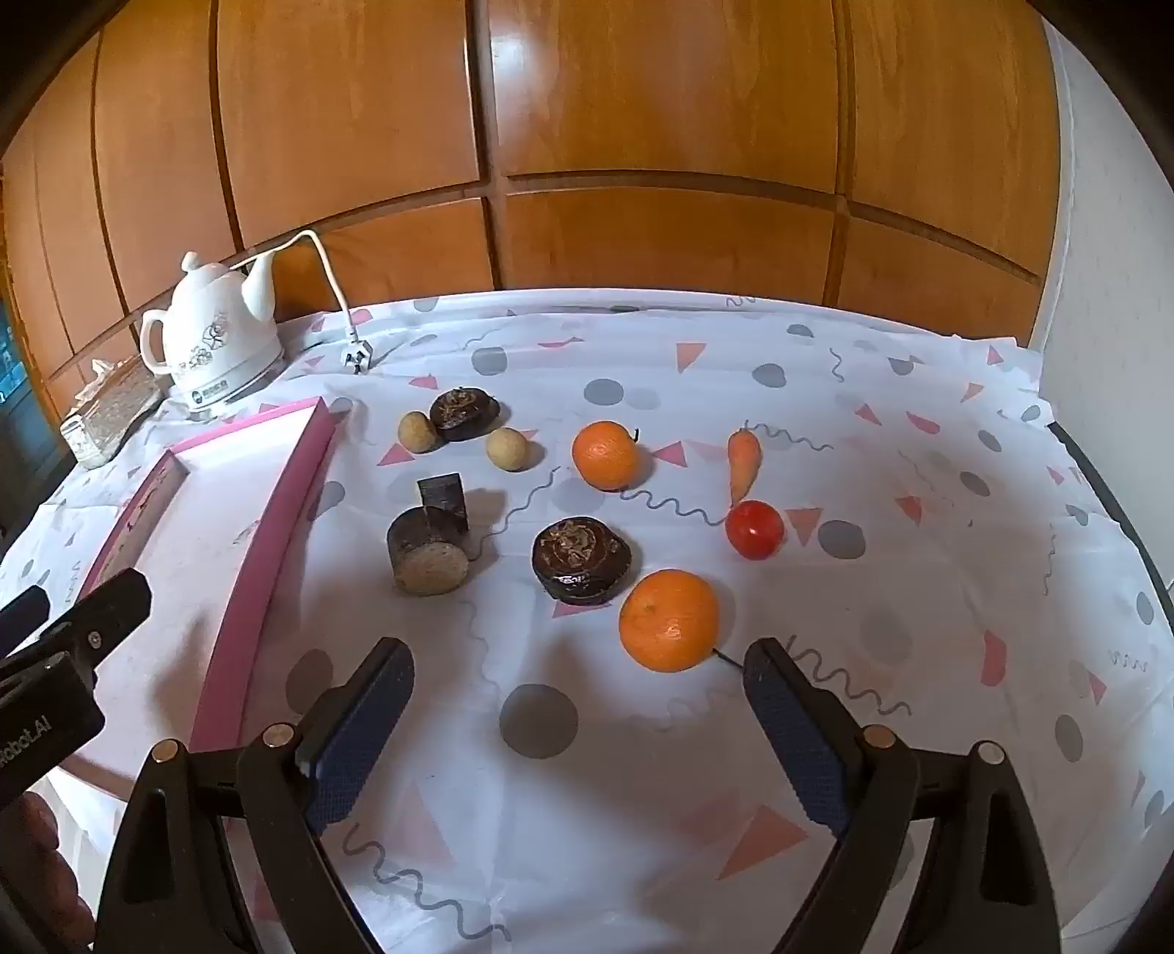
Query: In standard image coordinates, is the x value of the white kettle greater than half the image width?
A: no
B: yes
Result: A: no
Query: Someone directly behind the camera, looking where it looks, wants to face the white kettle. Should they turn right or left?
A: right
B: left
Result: B: left
